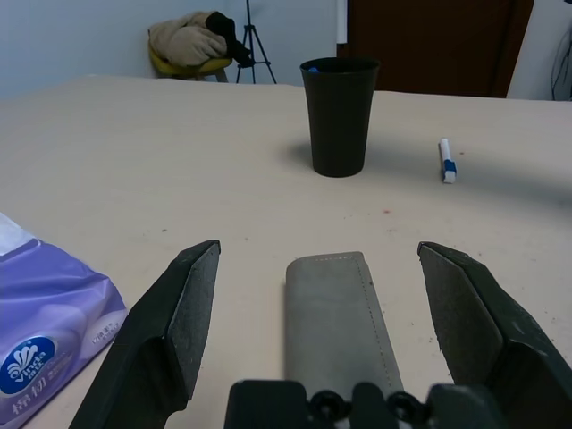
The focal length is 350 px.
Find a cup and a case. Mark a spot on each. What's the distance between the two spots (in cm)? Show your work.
Cup: pixel (339, 113), depth ≈ 34.7 cm
Case: pixel (339, 315), depth ≈ 20.2 cm
Gap in the image plane ≈ 16.0 cm
Depth gap = 34.7 - 20.2 = 14.5 cm
Total distance = sqrt(gap in the image plane^2 + depth gap^2) = sqrt(16.0^2 + 14.5^2) = 21.6 cm
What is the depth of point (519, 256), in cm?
26.9
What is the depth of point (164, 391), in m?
0.081
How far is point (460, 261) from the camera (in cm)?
9.6
